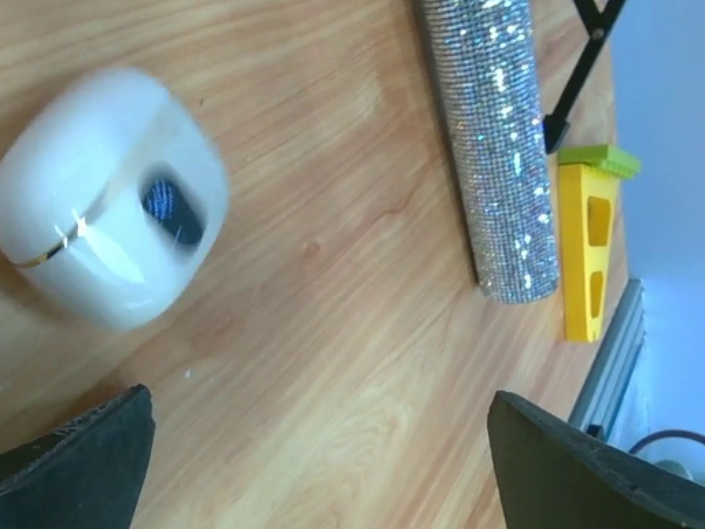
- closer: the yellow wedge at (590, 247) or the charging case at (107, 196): The charging case.
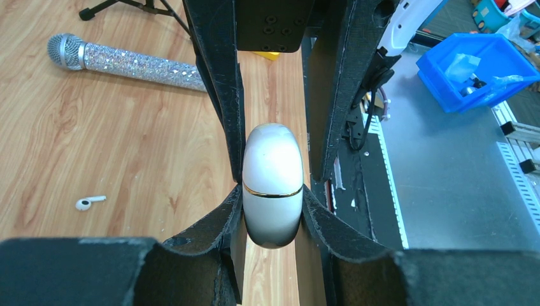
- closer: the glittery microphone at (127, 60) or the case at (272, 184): The case.
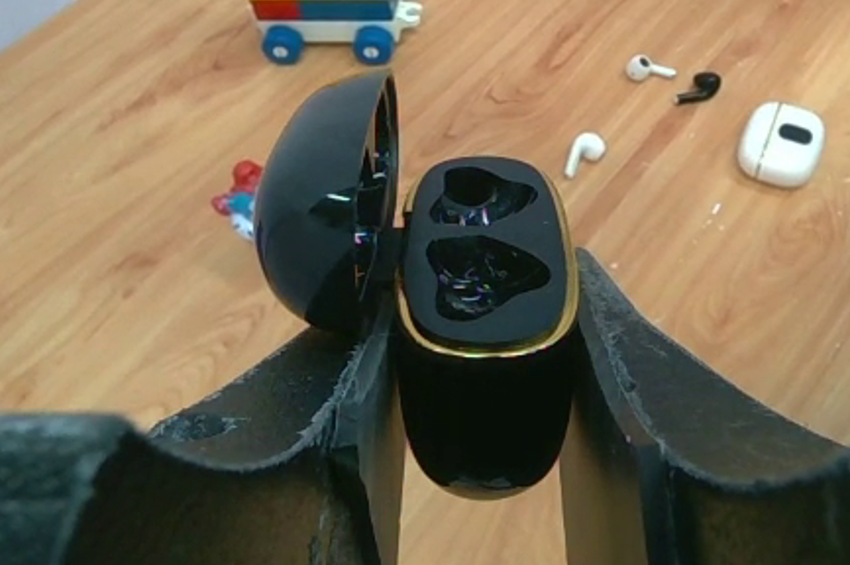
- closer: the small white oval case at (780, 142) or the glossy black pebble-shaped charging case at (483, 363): The glossy black pebble-shaped charging case.
